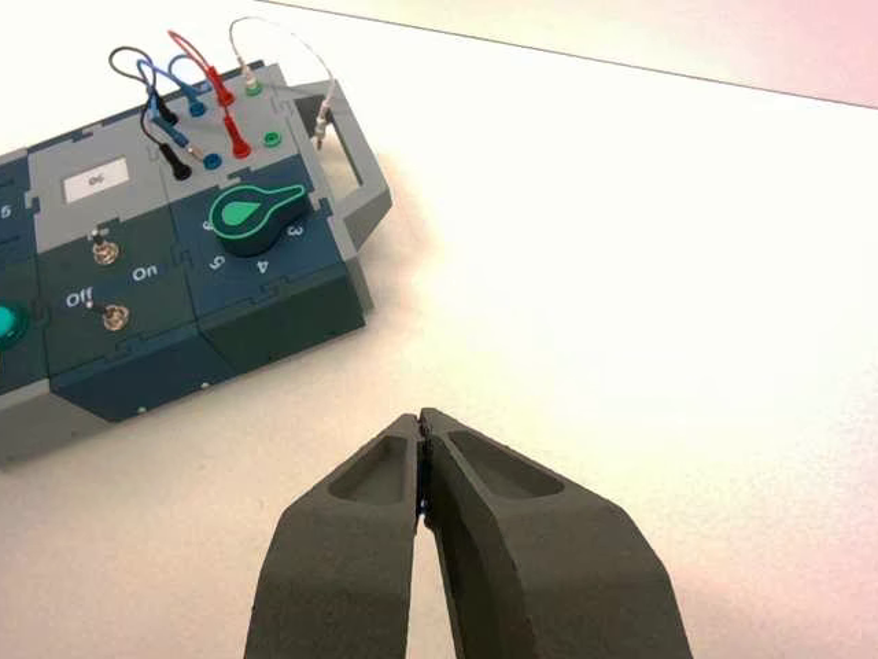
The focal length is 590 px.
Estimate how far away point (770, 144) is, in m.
0.454
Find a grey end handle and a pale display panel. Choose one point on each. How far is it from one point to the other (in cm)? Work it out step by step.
Grey end handle: at (361, 170), depth: about 39.5 cm
Pale display panel: at (95, 180), depth: about 42.7 cm
Offset in the image plane: about 19.7 cm
Depth offset = 42.7 - 39.5 = 3.2 cm
Distance = sqrt(offset in the image plane^2 + depth offset^2) = sqrt(19.7^2 + 3.2^2) = 20.0 cm
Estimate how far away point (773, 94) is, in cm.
47.4
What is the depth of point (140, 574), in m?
0.381
